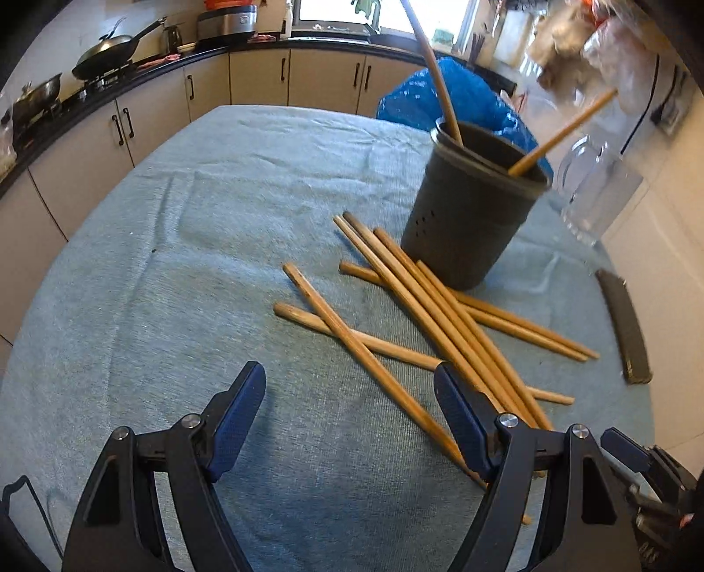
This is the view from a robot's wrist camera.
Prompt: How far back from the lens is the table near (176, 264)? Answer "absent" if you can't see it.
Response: About 0.170 m.

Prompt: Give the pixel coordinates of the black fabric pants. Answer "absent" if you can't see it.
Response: absent

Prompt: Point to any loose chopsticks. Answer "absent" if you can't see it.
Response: (423, 317)

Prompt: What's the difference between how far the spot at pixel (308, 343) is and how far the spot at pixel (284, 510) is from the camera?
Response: About 0.054 m.

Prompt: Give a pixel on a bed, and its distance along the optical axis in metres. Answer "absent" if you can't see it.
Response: absent

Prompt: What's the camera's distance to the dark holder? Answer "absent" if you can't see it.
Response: About 0.137 m.

